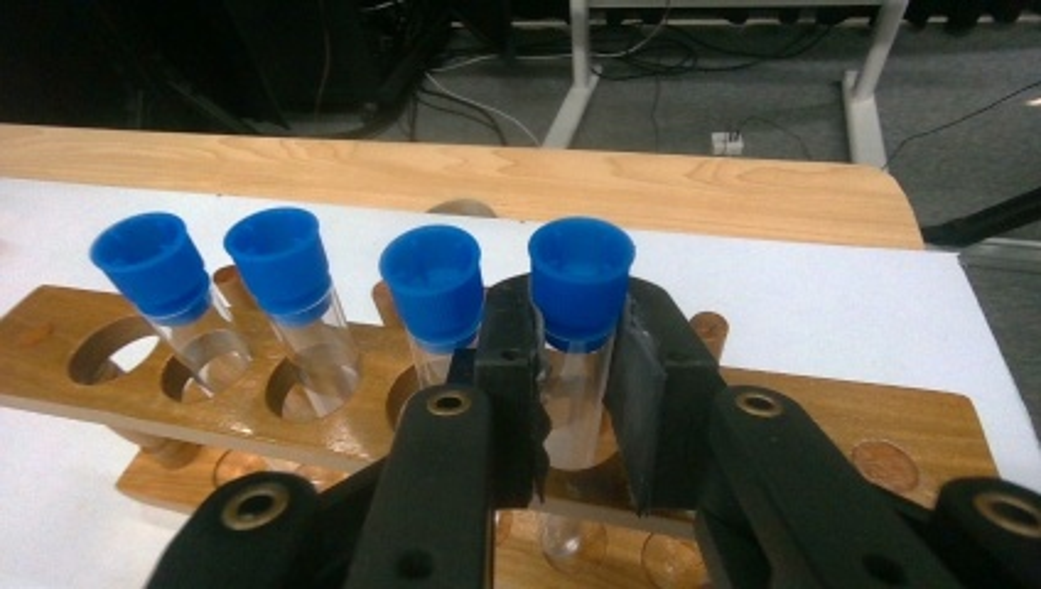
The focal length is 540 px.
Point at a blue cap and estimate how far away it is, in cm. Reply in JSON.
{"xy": [430, 258], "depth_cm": 7.7}
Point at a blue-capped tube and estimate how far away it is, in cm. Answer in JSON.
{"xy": [273, 241], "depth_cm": 9.6}
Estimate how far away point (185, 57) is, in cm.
136.0
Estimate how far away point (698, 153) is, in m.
1.379
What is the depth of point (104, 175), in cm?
41.5
